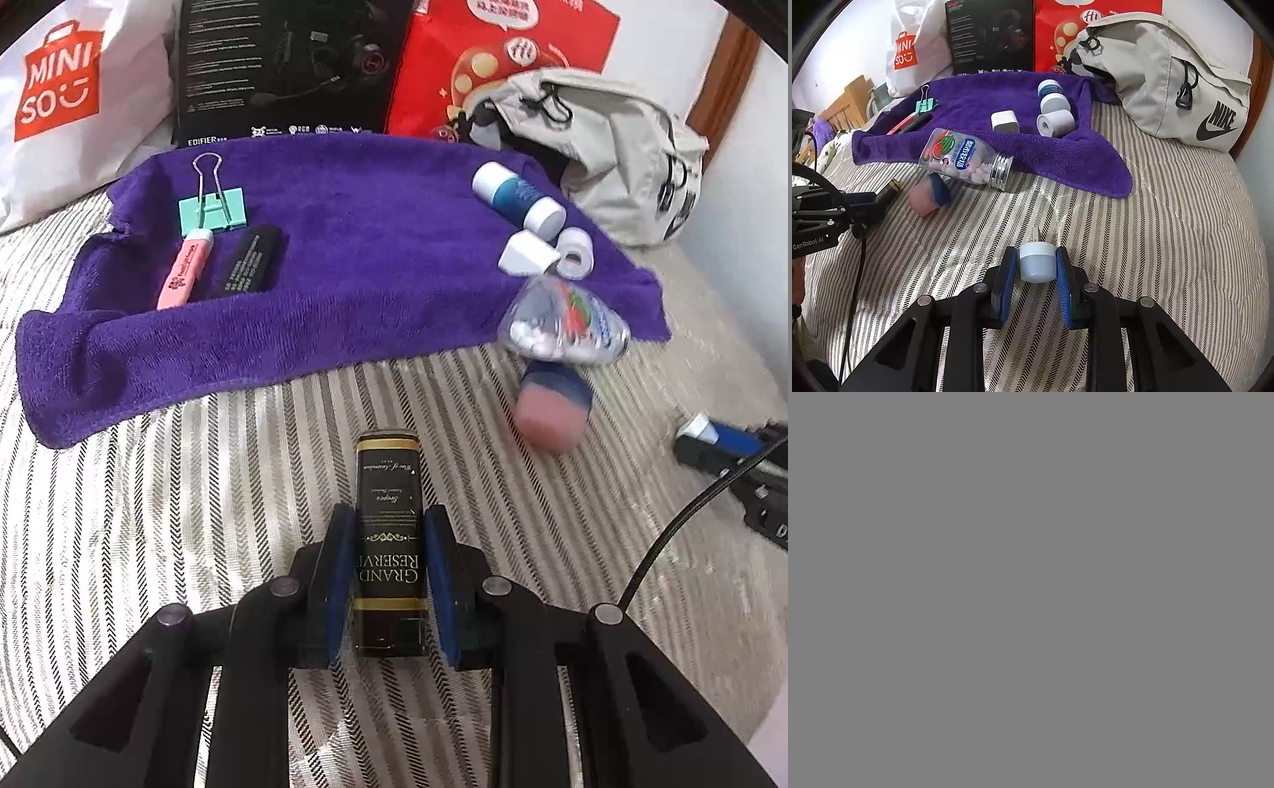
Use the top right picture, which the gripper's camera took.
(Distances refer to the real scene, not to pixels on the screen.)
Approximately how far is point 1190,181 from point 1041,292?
215mm

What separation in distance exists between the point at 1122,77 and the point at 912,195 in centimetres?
28.3

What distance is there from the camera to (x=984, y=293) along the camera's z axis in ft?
0.25

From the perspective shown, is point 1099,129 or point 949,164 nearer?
point 949,164

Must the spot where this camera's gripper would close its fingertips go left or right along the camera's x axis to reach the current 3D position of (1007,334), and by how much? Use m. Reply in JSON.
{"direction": "left", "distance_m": 0.020}

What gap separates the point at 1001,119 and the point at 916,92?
10.31 inches

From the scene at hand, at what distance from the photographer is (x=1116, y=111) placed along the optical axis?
0.26 m

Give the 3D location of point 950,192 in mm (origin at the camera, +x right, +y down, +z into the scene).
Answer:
(-81, -13, 160)

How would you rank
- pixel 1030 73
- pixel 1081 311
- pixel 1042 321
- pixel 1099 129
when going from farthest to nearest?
pixel 1030 73, pixel 1099 129, pixel 1042 321, pixel 1081 311

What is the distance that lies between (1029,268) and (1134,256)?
0.266 feet

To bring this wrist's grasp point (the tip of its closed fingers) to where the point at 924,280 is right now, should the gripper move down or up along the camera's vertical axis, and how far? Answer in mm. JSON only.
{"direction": "down", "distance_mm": 20}

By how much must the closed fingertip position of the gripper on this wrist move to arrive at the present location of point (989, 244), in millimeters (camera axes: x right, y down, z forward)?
(-36, -8, 2)

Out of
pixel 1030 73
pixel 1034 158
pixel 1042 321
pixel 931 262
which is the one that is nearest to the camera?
pixel 1042 321

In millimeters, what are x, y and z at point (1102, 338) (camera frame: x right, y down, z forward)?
(23, 46, 49)

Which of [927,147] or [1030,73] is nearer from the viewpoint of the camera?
[927,147]

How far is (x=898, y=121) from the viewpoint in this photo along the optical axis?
0.24 metres

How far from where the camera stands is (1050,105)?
19.5 cm

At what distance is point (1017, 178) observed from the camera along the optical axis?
168 mm

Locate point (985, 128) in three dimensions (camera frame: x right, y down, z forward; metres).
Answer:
(-0.064, -0.096, 0.210)

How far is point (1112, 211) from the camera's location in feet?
0.48

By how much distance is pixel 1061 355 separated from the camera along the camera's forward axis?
0.09m

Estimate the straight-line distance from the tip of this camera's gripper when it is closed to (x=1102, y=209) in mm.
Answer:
66

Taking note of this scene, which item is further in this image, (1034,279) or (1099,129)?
(1099,129)

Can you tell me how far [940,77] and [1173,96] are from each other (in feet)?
1.62

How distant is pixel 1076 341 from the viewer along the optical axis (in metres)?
0.09

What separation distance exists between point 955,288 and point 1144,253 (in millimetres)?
145

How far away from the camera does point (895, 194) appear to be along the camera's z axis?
15.7 cm
